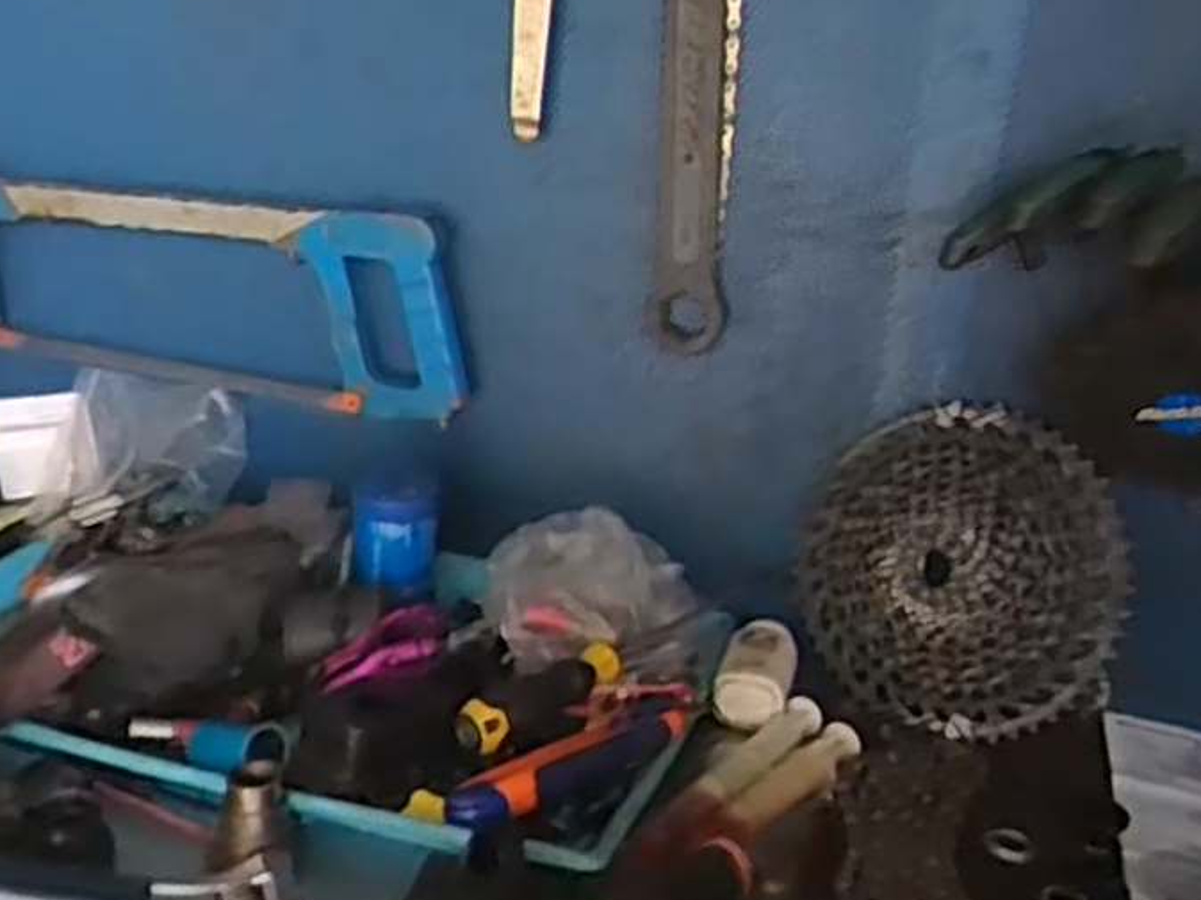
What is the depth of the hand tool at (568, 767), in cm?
64.1
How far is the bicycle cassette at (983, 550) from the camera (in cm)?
74.4
